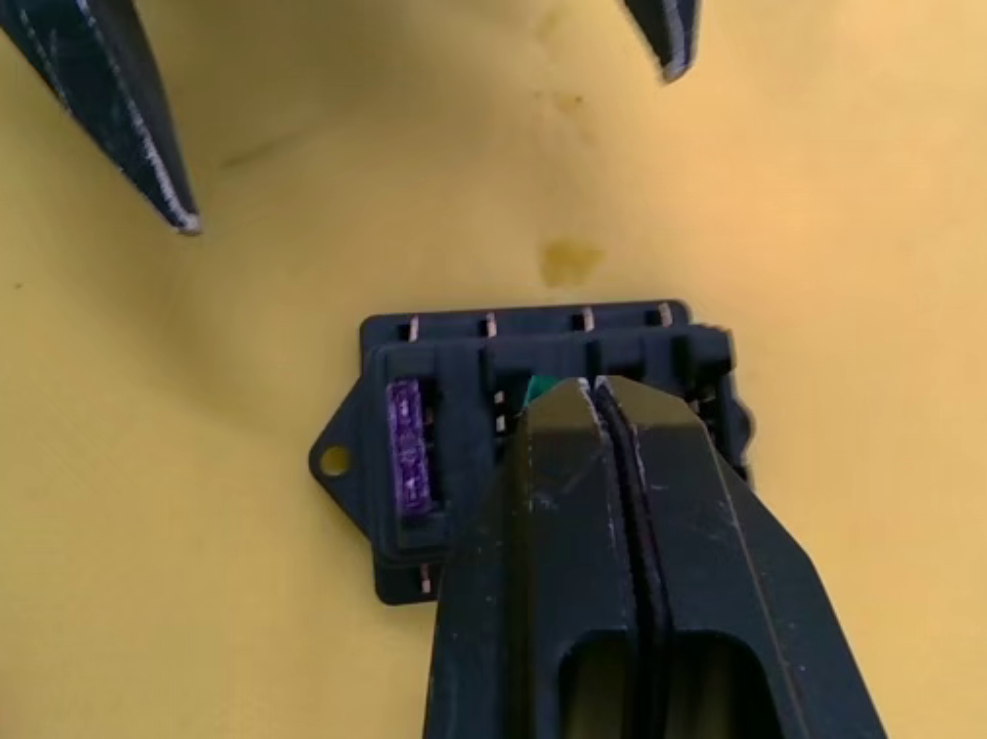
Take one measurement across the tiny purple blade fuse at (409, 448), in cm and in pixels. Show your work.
True size ≈ 2.2 cm
Opposite edges: (403, 379), (415, 514)
Apparent size = sqrt((415 - 403)^2 + (514 - 379)^2) = 136 px
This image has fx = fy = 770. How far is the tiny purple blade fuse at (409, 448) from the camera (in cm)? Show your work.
Distance = focal length * true size / apparent size = 770 * 2.2 / 136 = 12.5 cm
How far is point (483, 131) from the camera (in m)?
0.16
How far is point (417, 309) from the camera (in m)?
0.15
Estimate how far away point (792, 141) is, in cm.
17.3
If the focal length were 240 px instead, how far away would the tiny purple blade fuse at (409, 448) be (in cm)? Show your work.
Distance = focal length * true size / apparent size = 240 * 2.2 / 136 = 3.9 cm
